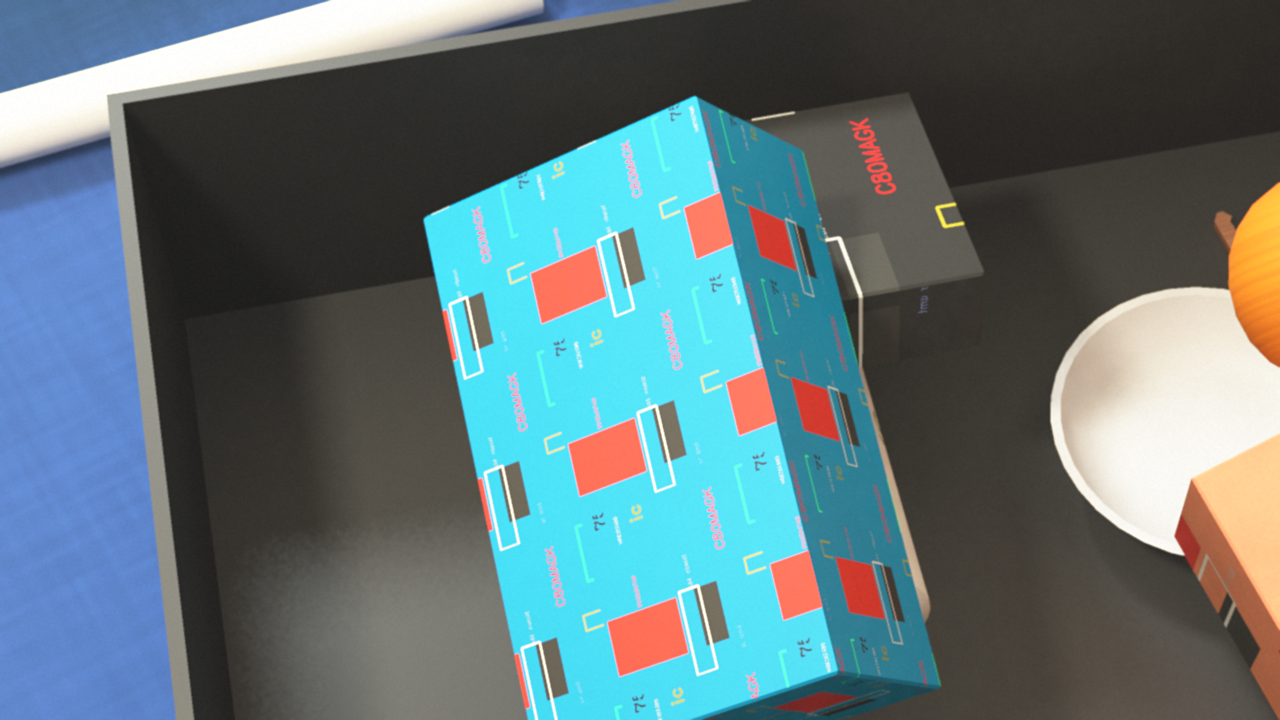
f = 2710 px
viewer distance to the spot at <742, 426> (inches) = 28
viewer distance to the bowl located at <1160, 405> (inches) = 35
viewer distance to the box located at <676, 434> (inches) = 28
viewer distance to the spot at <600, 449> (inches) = 29
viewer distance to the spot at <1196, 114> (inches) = 37
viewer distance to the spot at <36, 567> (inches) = 34
